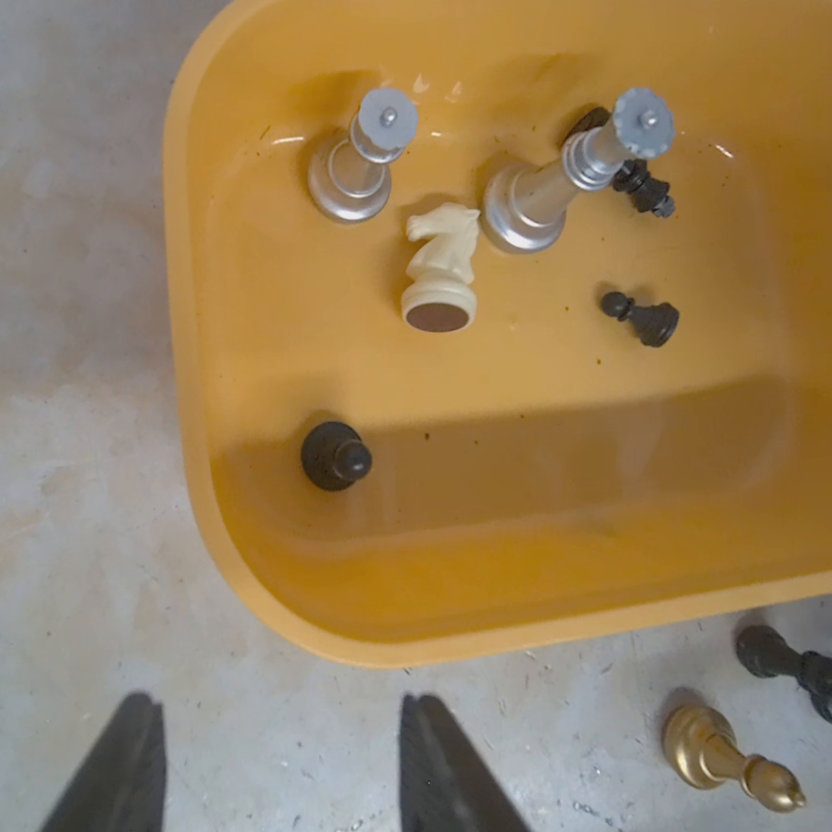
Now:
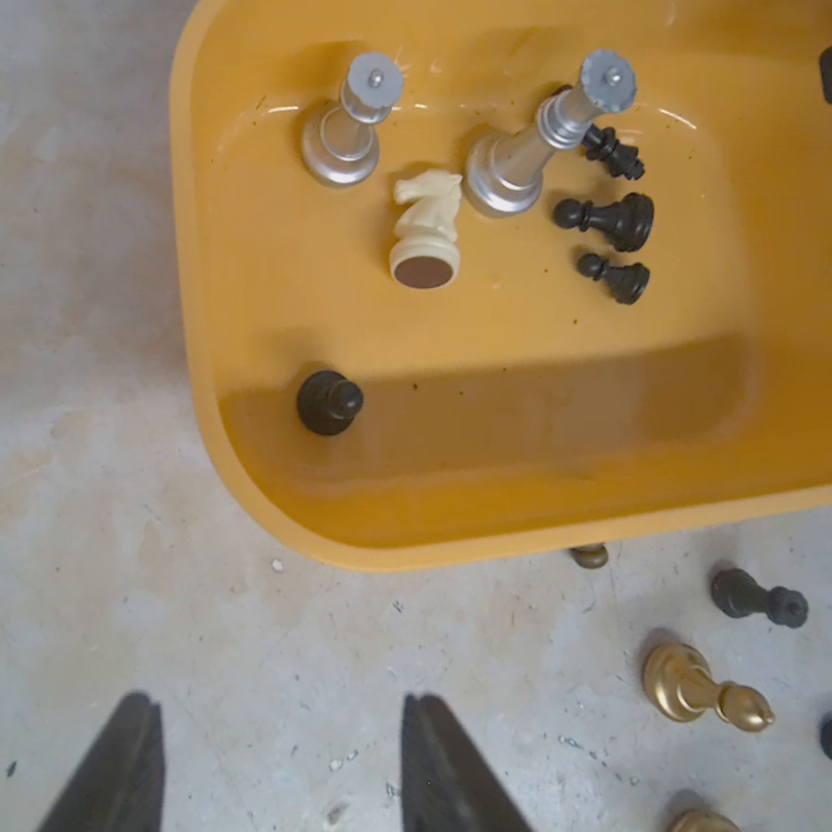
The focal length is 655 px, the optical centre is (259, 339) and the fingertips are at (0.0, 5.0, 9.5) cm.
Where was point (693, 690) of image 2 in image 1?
[717, 759]
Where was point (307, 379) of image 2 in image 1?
[311, 432]
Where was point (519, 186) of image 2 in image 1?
[540, 223]
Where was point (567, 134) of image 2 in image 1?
[595, 175]
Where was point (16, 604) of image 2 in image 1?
[4, 671]
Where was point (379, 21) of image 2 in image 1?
[394, 50]
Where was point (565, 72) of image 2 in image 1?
[594, 97]
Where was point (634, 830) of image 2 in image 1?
out of view
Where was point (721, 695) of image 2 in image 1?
[748, 769]
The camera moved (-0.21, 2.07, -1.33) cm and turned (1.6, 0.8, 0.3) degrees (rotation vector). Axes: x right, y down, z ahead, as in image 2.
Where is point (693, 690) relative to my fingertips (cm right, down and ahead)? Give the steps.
Same point in image 1: (717, 759)
Lens distortion: small
Corrected for the turn = (717, 759) rotated by (-1.6, -0.8, -0.3) degrees = (714, 779)
Shift in y = 779 - 690 = 89 px
Pixels from centre = 779 - 339 = 440 px
Depth = (focal length × move down - pixels from centre × move ahead) / shift = (655 × 2.07 - 440 × (-1.33)) / 89 = (1355.85 - (-585.2)) / 89 = 1941.05 / 89 = 21.8 cm
Right of the camera ≈ 14.5 cm
Down from the camera ≈ 10.9 cm
Offset = (right, down, depth) - fingertips = (14.5, 10.9, 21.8) - (0.0, 5.0, 9.5) = (14.5, 5.9, 12.3) cm
Between the fingers? no
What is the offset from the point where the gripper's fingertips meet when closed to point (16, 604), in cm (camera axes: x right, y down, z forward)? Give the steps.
Same point in image 1: (4, 671)
Lens distortion: small
Corrected for the turn = (4, 671) rotated by (-1.6, -0.8, -0.3) degrees = (-9, 698)
Shift in y = 698 - 604 = 94 px
Pixels from centre = 698 - 339 = 359 px
Depth = (focal length × move down - pixels from centre × move ahead) / shift = (655 × 2.07 - 359 × (-1.33)) / 94 = (1355.85 - (-477.47)) / 94 = 1833.32 / 94 = 19.5 cm
Right of the camera ≈ -7.3 cm
Down from the camera ≈ 7.4 cm
Offset = (right, down, depth) - fingertips = (-7.3, 7.4, 19.5) - (0.0, 5.0, 9.5) = (-7.3, 2.4, 10.0) cm
Between the fingers? no
